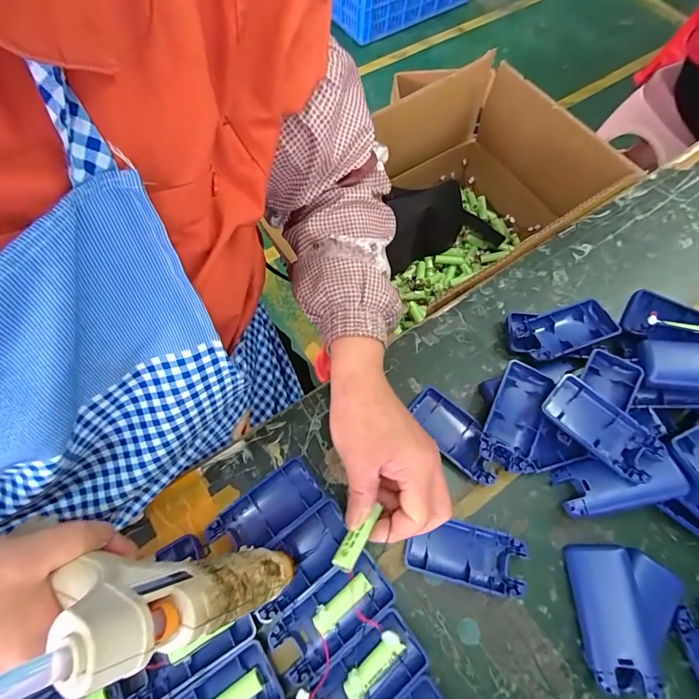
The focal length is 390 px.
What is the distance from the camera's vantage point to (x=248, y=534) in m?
0.320

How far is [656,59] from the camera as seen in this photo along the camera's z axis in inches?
69.58

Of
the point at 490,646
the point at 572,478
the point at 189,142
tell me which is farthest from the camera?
the point at 572,478

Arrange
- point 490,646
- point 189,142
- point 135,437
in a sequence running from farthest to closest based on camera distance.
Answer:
1. point 490,646
2. point 135,437
3. point 189,142

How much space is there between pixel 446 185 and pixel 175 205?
1.905 ft

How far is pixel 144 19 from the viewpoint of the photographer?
0.151 m

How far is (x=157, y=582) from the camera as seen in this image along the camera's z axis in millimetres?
211

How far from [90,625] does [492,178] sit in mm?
784

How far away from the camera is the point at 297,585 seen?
0.300m

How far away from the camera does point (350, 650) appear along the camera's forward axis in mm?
282

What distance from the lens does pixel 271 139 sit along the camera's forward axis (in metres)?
0.225

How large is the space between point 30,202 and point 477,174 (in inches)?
29.06

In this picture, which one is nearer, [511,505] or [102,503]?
[102,503]

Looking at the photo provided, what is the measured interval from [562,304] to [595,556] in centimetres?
24.4

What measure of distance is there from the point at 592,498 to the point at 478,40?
222.1 centimetres

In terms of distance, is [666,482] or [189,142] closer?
[189,142]

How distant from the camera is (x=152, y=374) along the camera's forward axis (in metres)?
0.231

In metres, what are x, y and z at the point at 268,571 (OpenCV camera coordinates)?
(-0.053, 0.146, 0.256)

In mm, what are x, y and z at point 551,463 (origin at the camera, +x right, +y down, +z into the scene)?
(177, 100, 343)

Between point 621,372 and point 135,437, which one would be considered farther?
point 621,372

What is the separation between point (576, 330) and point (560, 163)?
0.327 m

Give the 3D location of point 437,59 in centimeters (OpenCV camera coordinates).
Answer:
(42.8, -140.3, 189.0)

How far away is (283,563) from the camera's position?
273mm
